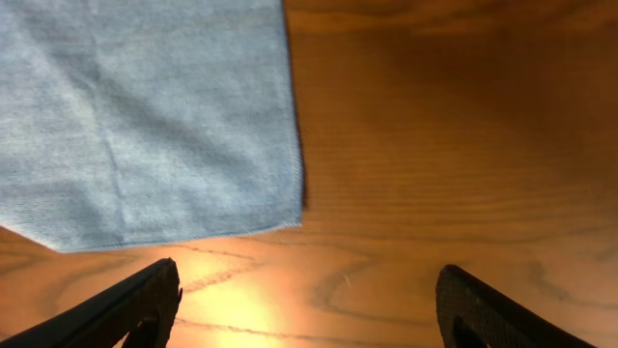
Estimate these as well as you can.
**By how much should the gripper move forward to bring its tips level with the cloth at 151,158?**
Around 16.3 centimetres to go.

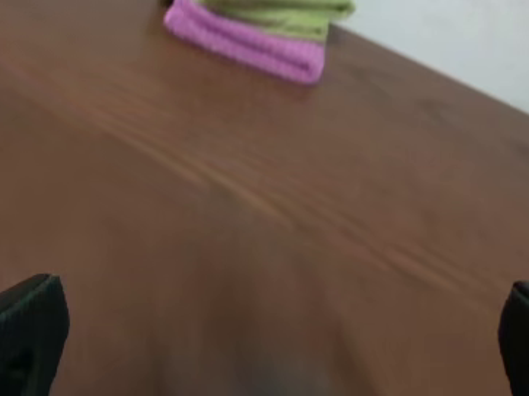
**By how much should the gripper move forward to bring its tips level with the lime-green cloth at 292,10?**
Around 39.6 centimetres to go.

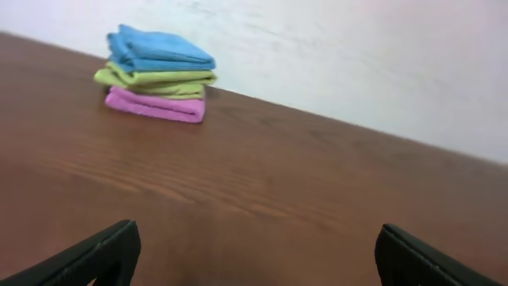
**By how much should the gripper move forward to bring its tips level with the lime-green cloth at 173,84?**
Around 37.4 centimetres to go.

